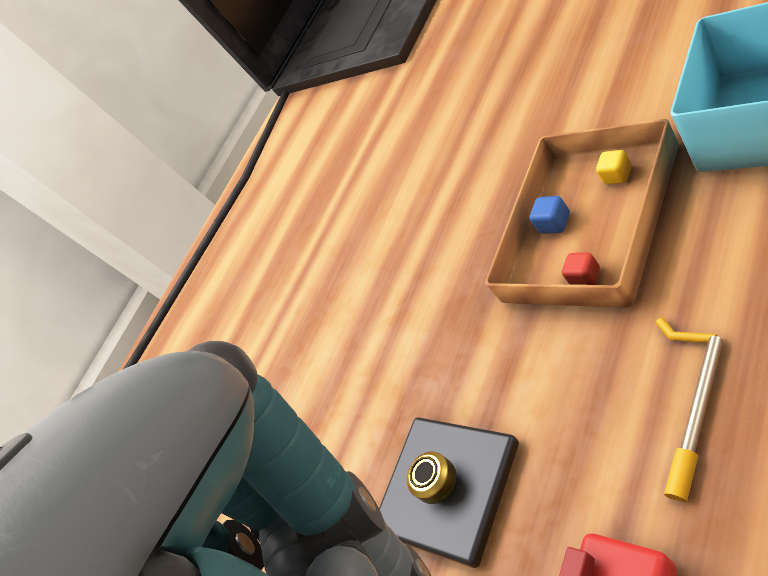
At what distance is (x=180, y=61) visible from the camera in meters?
3.021

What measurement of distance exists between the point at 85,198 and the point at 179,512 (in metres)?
2.347

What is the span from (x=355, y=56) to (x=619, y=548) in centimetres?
104.8

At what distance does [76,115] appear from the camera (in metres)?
2.211

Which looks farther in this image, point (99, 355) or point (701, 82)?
point (99, 355)

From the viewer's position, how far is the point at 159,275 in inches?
98.35

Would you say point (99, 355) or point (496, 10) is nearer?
point (496, 10)

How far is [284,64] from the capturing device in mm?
1511

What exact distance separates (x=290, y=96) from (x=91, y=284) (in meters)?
1.638

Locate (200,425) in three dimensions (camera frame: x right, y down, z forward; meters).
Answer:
(-0.029, 0.022, 0.113)

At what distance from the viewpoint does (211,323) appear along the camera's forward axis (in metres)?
1.161

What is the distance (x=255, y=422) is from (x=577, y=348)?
0.623 meters

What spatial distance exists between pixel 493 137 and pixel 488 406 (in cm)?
42.2

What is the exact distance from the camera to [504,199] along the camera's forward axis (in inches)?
35.88

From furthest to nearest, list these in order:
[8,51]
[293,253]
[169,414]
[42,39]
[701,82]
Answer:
1. [42,39]
2. [8,51]
3. [293,253]
4. [701,82]
5. [169,414]

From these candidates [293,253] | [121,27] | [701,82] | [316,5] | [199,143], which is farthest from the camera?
[199,143]

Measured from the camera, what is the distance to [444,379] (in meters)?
0.803

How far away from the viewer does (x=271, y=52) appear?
4.928ft

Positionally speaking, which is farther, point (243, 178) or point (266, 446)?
point (243, 178)

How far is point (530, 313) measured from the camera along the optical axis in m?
0.783

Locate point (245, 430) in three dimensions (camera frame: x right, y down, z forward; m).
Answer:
(-0.024, 0.025, 0.123)

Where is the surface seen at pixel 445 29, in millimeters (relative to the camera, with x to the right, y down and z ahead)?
(108, -456, 1247)

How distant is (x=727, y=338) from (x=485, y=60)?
64.6cm
